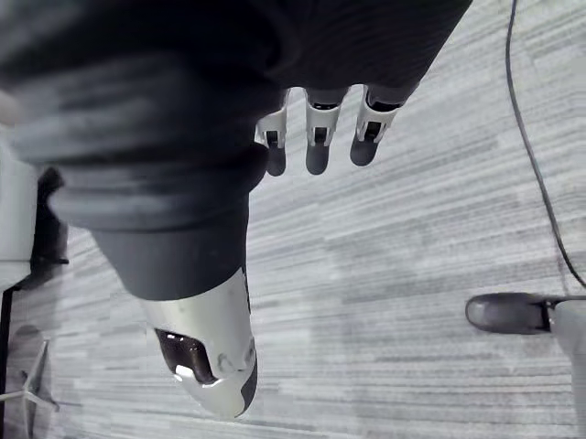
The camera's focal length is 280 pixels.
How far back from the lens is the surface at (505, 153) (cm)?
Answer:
I'd estimate 50.9 centimetres.
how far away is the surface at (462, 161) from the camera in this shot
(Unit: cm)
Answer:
Its depth is about 54.2 centimetres.
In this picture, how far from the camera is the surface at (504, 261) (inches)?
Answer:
19.2 inches from the camera.
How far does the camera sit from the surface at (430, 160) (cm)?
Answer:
Approximately 57.0 centimetres.
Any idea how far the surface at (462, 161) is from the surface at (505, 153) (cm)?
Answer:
Straight line: 6.9 centimetres.
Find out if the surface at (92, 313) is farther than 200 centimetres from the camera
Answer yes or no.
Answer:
no
